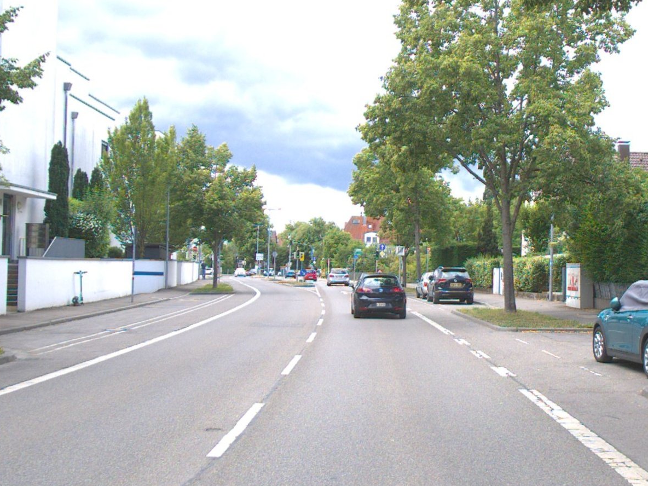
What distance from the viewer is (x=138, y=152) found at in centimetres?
5193

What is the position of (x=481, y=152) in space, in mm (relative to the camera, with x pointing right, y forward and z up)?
(5121, 28399, 2806)

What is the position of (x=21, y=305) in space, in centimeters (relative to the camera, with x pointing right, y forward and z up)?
(-914, 2784, -181)

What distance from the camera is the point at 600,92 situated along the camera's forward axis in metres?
25.0

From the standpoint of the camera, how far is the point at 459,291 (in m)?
39.8

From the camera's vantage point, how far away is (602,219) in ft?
98.5

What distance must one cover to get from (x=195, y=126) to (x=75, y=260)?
79.4ft

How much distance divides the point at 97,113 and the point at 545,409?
51118mm

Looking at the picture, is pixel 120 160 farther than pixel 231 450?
Yes

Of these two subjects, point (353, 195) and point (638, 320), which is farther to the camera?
point (353, 195)

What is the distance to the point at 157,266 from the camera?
5274cm

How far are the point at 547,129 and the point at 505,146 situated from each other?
7.09 feet

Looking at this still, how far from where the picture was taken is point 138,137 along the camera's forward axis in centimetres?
5281

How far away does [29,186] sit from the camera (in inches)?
1426

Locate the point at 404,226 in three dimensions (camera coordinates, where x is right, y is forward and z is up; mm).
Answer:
(5072, 55528, 988)

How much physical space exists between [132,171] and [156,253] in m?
4.99

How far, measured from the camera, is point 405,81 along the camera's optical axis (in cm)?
2540

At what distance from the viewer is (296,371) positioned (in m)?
13.7

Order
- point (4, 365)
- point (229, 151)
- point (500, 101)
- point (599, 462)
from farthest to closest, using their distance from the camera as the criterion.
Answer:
1. point (229, 151)
2. point (500, 101)
3. point (4, 365)
4. point (599, 462)

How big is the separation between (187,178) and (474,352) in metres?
39.8

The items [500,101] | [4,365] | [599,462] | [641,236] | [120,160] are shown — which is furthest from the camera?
[120,160]

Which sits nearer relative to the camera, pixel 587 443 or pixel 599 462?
pixel 599 462

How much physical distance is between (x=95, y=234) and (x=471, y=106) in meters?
17.8
